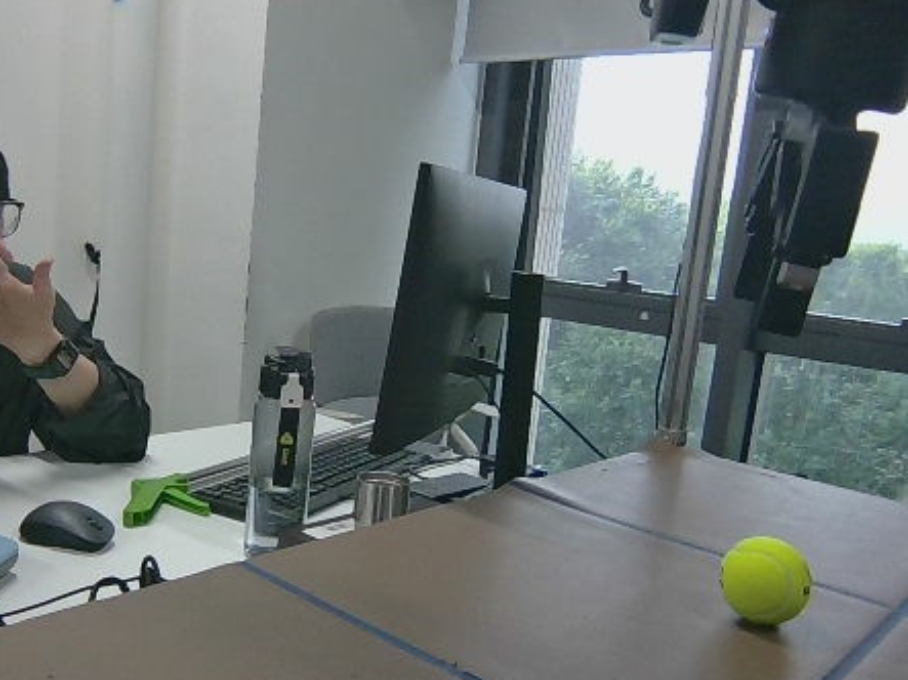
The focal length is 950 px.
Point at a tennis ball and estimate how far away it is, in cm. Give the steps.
Position in the image: (765, 572)
Endpoints: (766, 537), (766, 623)
Span in pixels = 623 - 537 = 86 px
Actual span: about 6.6 cm
Distance from the camera = focal length * actual span / span in pixels = 950 * 6.6 / 86 = 72.9 cm
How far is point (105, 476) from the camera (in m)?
1.321
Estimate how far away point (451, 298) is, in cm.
114.3
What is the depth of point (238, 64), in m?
2.381
